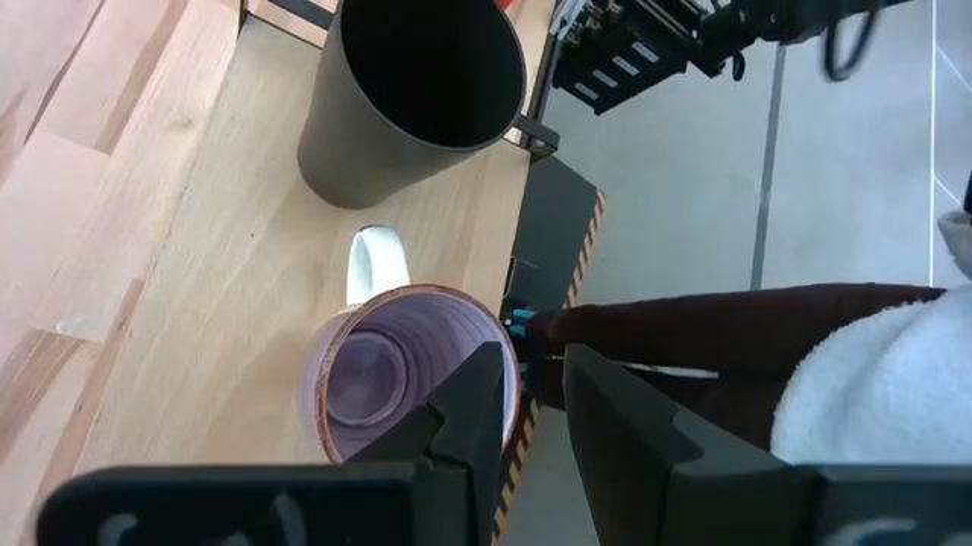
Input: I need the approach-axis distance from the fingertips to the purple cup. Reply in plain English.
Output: The forward distance from the fingertips along the tool axis to the purple cup is 152 mm.
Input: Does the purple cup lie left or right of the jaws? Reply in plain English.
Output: To line up with the purple cup, the gripper must shift left.
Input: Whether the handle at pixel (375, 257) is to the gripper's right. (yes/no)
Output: no
